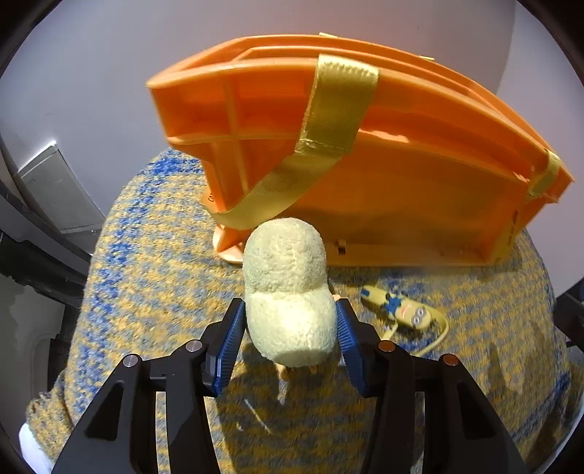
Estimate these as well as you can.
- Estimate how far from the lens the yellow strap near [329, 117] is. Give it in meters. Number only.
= 0.06
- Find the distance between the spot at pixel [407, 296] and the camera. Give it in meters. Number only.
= 0.15
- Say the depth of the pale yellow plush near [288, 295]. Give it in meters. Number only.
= 0.10
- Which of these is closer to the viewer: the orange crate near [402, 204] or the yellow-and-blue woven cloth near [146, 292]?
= orange crate
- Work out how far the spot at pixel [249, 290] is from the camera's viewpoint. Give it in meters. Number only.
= 0.11
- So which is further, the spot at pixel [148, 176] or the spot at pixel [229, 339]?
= spot at pixel [148, 176]
